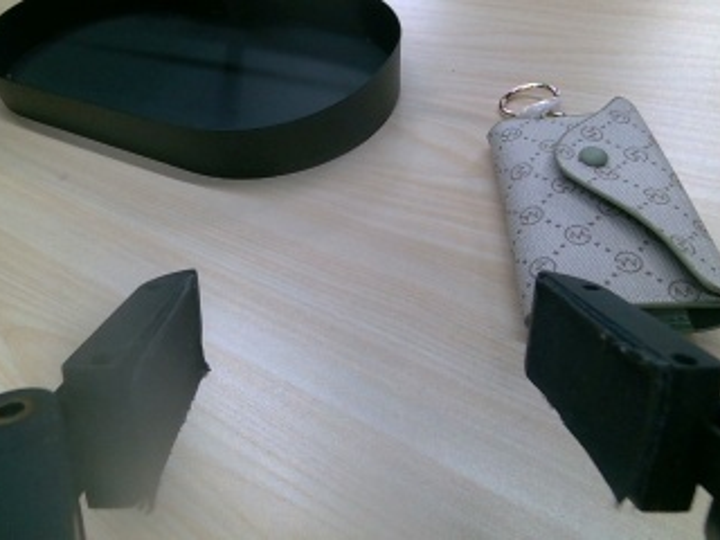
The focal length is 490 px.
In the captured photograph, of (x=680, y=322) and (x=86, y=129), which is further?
(x=86, y=129)

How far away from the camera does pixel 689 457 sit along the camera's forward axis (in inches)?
2.81

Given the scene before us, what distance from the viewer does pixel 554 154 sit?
196 millimetres

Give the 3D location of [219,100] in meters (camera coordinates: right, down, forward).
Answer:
(-0.084, -0.101, 0.283)

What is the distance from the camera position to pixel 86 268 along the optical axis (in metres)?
0.210

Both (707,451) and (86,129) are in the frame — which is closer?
(707,451)

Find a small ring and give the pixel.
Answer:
[527,100]

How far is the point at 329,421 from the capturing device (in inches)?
6.35

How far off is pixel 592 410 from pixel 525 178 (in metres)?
0.133

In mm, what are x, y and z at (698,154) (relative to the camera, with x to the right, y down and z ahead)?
(150, -52, 230)

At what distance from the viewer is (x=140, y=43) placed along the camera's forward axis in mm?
338

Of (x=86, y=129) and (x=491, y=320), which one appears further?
(x=86, y=129)

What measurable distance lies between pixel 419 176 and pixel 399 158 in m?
0.016

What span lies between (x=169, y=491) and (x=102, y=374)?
0.351 ft

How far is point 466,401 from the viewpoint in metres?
0.163

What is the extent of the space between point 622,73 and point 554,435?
212mm

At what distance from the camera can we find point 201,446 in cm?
15.8

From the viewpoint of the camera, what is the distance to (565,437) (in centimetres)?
15.4
